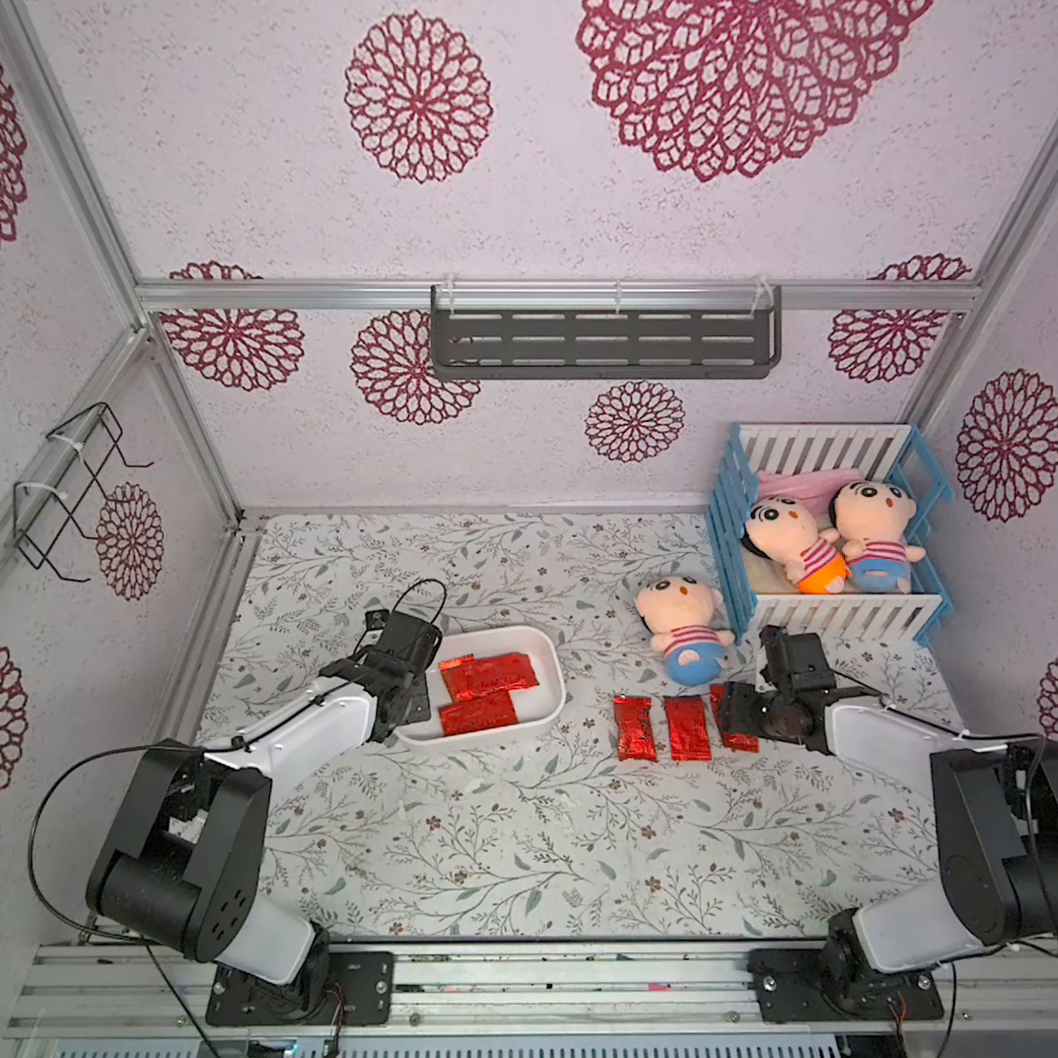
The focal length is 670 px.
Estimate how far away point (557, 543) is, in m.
1.193
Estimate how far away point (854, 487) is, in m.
1.028
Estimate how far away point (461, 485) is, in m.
1.245
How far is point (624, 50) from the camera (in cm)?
75.1
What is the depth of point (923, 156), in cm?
83.8
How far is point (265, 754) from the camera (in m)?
0.505
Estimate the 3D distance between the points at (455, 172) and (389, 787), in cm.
80.4
